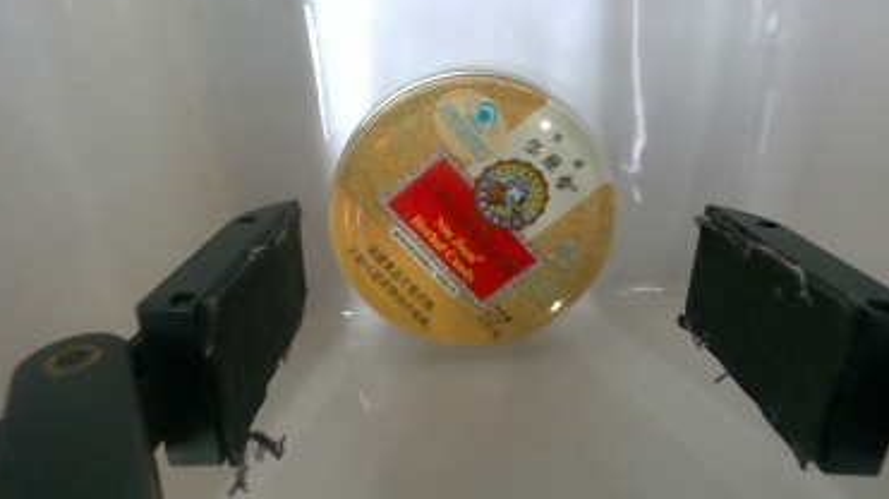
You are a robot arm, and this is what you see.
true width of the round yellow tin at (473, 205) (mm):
67
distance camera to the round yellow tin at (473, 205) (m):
0.12
